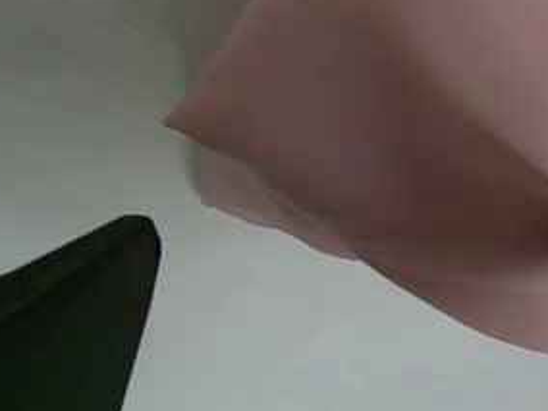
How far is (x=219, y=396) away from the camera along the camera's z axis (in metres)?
0.301

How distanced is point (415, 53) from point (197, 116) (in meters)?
0.051

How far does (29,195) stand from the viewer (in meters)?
0.218

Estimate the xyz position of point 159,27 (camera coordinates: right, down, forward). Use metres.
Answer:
(-0.027, -0.043, 0.187)

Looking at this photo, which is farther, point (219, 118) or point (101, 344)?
point (219, 118)

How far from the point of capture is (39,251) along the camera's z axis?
23.3cm

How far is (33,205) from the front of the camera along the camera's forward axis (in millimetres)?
221

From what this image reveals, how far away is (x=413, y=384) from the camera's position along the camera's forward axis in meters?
0.320

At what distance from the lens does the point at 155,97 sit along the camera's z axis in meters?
0.201

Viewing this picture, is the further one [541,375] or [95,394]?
[541,375]

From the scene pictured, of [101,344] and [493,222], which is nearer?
[101,344]

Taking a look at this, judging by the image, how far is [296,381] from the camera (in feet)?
0.993

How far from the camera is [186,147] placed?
0.704 feet

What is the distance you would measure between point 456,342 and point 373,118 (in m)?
0.166

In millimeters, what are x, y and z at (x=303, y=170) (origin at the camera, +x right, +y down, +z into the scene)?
(7, -8, 171)

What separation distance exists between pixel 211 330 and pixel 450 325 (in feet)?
0.304

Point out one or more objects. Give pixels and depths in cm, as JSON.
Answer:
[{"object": "hem", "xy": [363, 85], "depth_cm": 16.4}]

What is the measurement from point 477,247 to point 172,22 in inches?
3.57
